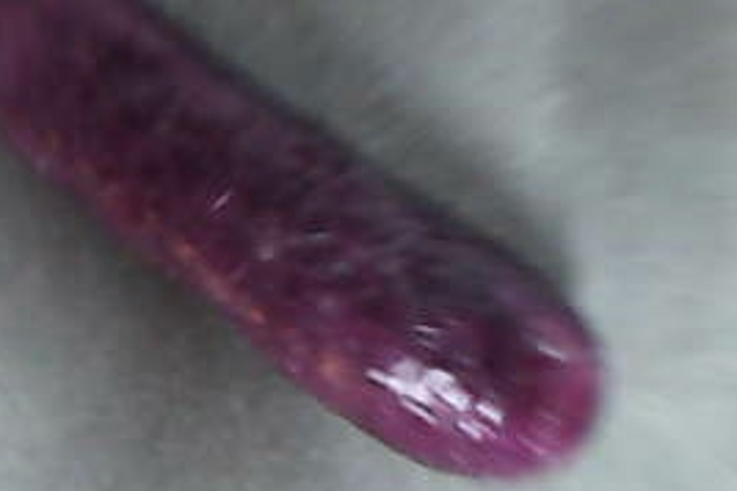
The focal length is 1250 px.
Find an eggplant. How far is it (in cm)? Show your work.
Location: (233, 211)
Edges: (92, 210), (209, 49)
Apparent size = sqrt((209 - 92)^2 + (210 - 49)^2) = 199 px
Physical size: about 3.5 cm
Distance = focal length * physical size / apparent size = 1250 * 3.5 / 199 = 22.0 cm
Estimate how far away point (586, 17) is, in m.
0.256
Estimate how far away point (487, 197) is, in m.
0.253
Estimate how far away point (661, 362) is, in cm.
25.7
